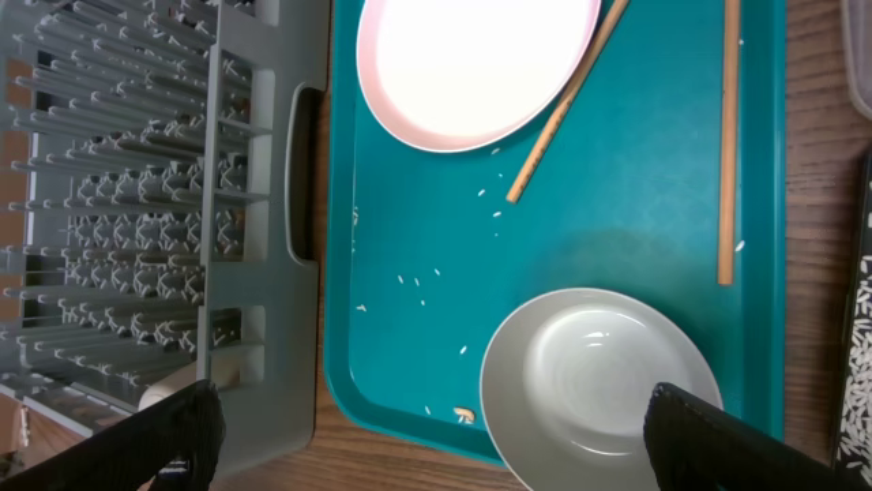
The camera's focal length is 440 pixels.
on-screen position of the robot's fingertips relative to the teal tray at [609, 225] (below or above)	below
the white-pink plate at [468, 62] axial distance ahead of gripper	27 cm
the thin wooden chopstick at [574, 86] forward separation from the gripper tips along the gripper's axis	22 cm
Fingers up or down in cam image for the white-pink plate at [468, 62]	up
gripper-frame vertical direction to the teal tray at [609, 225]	down
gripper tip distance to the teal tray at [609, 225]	21 cm
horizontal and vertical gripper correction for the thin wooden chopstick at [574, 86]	right by 9 cm, then up by 5 cm
